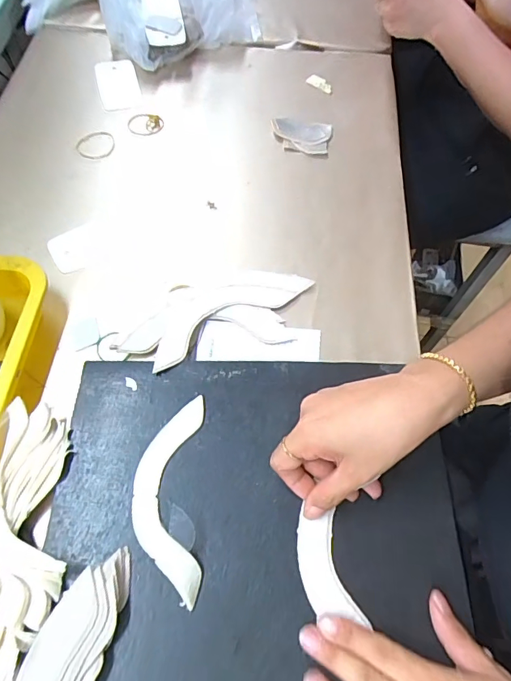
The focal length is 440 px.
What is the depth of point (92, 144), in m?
0.545
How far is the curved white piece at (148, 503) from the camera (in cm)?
33.0
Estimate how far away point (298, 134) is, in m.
0.559
